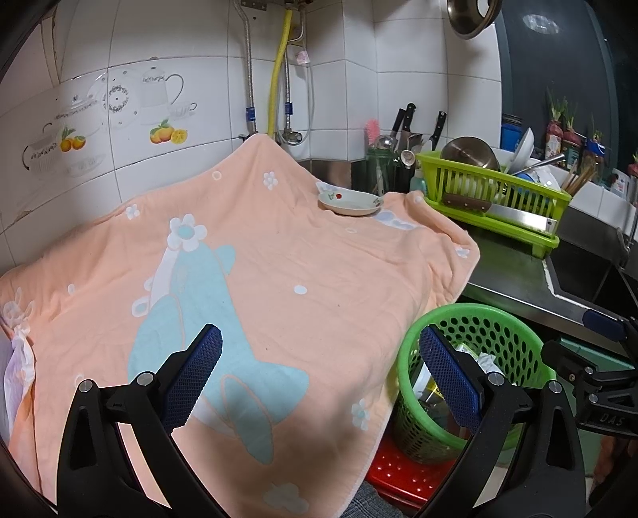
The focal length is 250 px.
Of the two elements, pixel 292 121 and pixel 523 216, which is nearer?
pixel 523 216

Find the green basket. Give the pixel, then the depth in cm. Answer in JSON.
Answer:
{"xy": [479, 319], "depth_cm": 36.6}

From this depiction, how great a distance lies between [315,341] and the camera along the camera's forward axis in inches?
11.27

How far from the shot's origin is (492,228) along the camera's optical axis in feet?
1.61

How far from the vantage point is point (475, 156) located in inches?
19.94

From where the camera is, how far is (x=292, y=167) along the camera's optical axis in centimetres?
64.1

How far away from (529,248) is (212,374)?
2.426 feet

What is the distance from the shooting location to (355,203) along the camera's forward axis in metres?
0.71

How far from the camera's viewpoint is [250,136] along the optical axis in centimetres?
61.0

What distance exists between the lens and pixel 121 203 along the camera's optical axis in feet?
1.32

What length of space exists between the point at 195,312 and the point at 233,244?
213 mm

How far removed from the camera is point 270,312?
1.088 ft

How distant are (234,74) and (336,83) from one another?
327 millimetres

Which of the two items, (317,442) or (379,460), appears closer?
(317,442)

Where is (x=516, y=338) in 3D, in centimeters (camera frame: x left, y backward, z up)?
(-34.6, -31.6, -14.4)

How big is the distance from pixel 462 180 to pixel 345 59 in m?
0.52

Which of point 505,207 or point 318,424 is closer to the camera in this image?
point 318,424

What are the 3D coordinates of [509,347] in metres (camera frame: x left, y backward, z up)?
(-0.342, -0.328, -0.164)

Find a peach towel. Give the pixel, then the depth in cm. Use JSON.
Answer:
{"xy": [319, 279], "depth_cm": 39.4}
